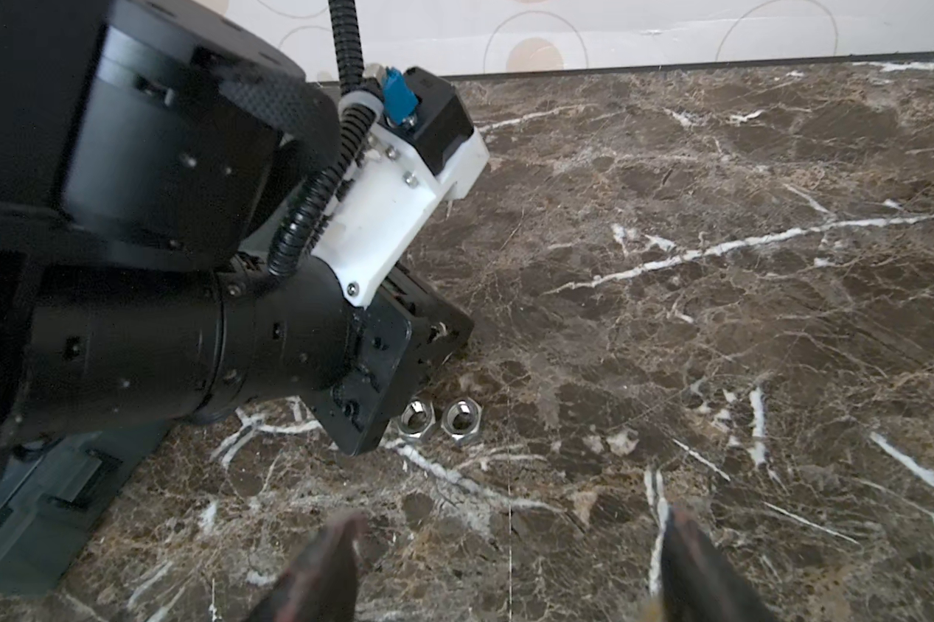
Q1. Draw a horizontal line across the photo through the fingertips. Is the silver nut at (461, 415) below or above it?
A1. Above.

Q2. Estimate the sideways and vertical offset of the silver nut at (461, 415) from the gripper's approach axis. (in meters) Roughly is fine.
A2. Left 0.03 meters / down 0.11 meters.

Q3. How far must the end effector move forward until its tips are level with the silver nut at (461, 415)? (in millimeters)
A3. 152 millimeters.

